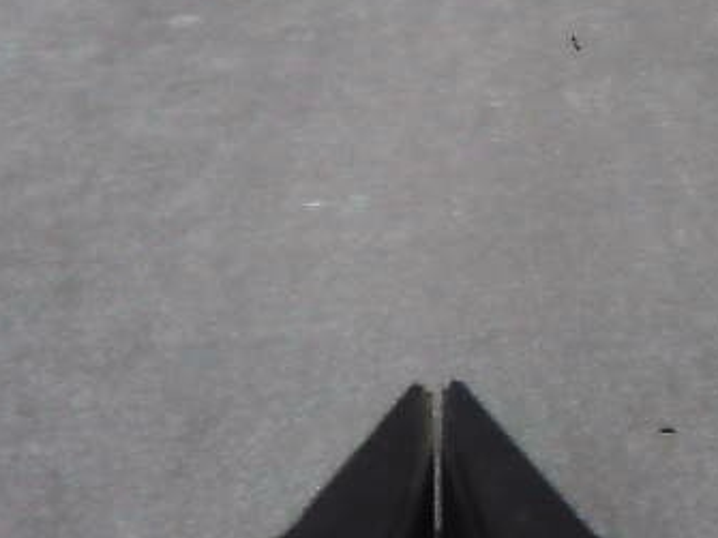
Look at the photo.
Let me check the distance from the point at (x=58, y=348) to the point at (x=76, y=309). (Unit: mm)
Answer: 19 mm
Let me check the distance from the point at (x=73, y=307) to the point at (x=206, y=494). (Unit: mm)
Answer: 104 mm
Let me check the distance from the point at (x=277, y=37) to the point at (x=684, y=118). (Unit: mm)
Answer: 218 mm
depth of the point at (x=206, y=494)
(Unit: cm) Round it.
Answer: 27 cm
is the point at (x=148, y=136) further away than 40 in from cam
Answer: nope
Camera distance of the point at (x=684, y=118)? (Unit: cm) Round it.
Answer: 39 cm
